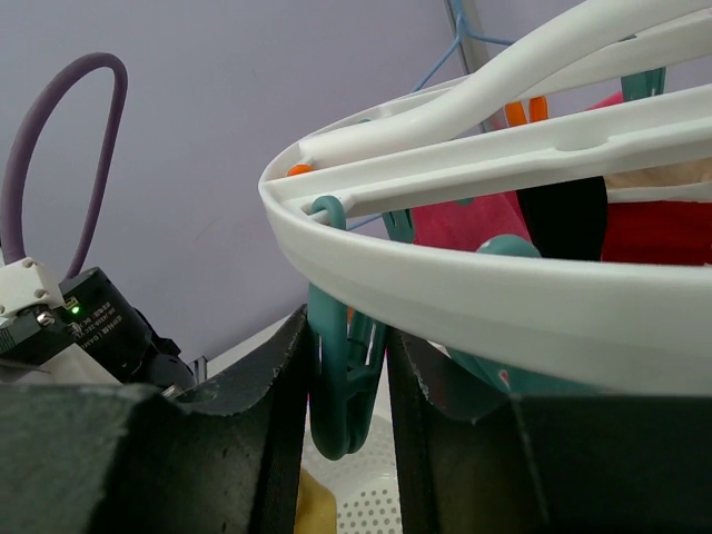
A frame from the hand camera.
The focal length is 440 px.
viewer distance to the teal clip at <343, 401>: 5 inches.
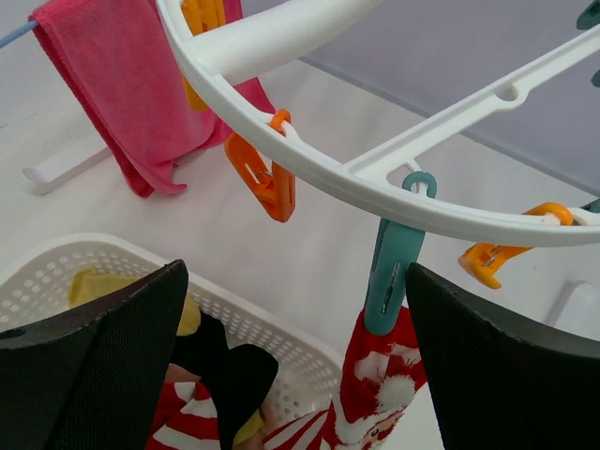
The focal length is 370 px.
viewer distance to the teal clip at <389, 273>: 5 inches.
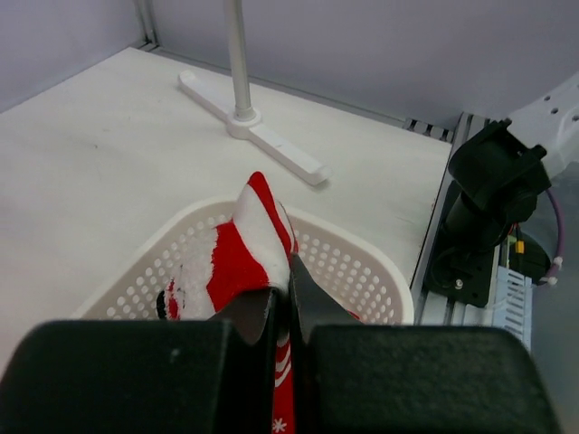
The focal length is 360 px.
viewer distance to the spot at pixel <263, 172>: 21 inches.
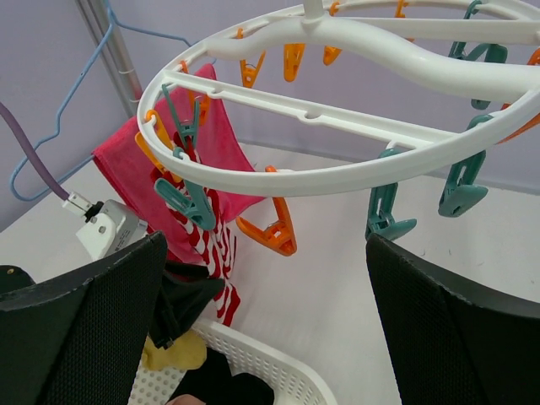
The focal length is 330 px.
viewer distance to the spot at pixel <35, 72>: 28 inches.
